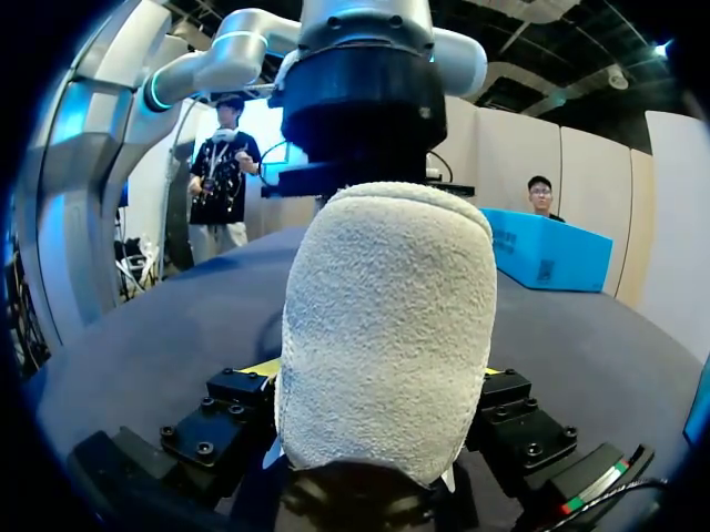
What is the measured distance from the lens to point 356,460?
46mm

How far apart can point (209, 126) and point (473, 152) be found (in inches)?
99.06

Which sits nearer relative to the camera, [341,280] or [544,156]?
[341,280]

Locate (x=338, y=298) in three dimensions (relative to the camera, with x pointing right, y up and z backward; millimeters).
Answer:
(-8, -7, -59)

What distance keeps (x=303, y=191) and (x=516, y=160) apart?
6.726ft

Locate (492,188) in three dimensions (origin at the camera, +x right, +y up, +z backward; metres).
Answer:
(0.999, 0.689, -1.642)

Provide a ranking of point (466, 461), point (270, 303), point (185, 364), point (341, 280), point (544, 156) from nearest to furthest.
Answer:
point (341, 280)
point (466, 461)
point (185, 364)
point (270, 303)
point (544, 156)

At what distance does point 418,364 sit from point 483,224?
4.5 centimetres

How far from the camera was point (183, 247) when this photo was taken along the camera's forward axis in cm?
199.9

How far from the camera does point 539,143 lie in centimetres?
136.4

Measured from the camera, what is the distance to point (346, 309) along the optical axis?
0.191 ft

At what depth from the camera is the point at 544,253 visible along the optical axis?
354 mm

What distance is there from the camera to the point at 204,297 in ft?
0.808

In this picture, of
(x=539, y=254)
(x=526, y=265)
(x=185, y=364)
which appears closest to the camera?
(x=185, y=364)

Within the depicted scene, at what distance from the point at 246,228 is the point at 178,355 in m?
2.017

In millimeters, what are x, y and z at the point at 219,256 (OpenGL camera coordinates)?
(-326, 35, -428)

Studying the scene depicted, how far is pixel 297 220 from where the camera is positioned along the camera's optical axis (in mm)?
1956

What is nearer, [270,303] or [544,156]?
[270,303]

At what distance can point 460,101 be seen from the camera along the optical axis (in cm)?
144.3

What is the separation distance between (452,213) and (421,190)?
11 millimetres

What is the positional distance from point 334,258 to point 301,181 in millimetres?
90

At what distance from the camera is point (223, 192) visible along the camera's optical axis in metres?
1.220

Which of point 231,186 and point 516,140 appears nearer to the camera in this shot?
point 231,186
